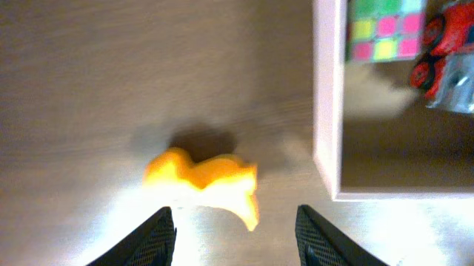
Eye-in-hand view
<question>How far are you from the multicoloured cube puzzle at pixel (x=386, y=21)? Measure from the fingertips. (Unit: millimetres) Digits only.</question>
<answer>220</answer>
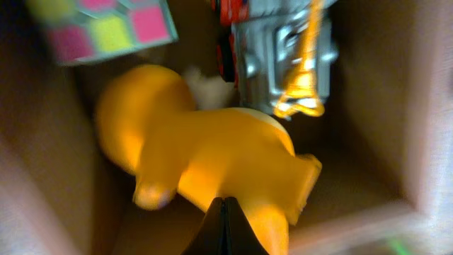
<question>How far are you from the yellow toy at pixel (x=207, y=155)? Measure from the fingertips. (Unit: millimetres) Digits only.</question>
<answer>24</answer>
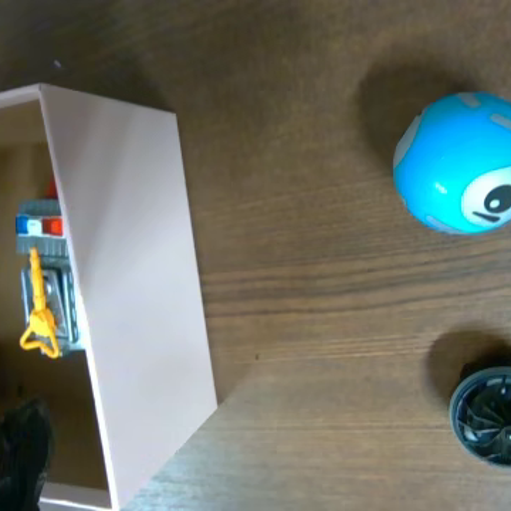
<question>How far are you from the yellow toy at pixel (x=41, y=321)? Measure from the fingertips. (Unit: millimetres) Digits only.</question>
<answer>179</answer>
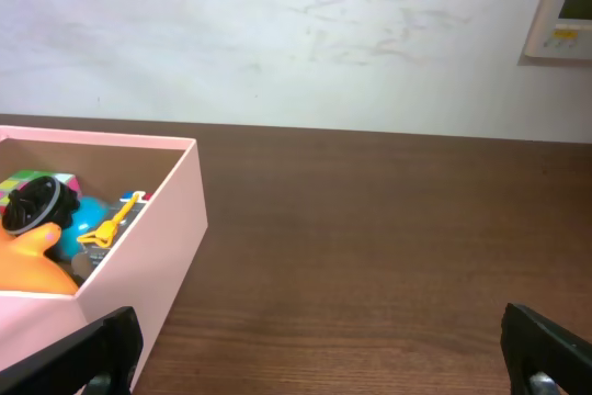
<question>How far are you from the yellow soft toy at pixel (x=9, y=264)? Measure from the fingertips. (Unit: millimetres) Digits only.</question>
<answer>249</answer>
